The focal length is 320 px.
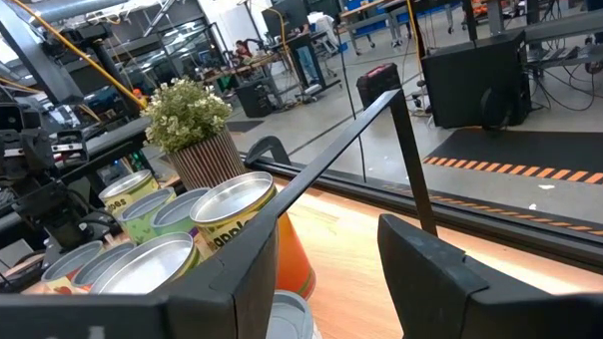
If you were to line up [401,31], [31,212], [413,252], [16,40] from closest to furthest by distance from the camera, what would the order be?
[413,252]
[31,212]
[16,40]
[401,31]

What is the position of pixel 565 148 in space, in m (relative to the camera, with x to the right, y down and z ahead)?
(1.540, -0.125, 1.866)

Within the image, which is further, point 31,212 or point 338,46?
point 338,46

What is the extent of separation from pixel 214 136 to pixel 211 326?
1.986ft

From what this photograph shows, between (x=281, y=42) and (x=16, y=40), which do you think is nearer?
(x=16, y=40)

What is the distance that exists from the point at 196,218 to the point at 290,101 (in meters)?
5.416

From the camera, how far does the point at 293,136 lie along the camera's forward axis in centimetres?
398.0

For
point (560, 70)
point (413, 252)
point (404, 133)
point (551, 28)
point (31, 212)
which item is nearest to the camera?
point (413, 252)

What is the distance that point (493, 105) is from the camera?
7.280ft

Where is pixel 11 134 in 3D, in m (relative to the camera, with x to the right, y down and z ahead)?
(-0.433, -0.053, 0.478)

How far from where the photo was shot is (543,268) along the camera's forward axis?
10.19 inches

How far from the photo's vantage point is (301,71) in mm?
5181

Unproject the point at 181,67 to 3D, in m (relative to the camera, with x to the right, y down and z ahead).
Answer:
(-1.915, -1.630, 5.128)

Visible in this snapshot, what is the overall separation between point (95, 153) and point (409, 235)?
1.087 m

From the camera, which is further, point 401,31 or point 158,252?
point 401,31

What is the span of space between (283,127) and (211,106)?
398.0cm

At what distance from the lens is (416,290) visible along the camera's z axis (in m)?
0.079

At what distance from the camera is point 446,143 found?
2443 mm

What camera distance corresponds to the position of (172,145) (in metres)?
0.600

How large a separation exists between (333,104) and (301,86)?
3.013 ft

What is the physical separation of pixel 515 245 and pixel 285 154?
0.543m

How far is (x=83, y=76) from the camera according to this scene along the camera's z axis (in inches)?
157.76

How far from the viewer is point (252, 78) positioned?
564.1 centimetres
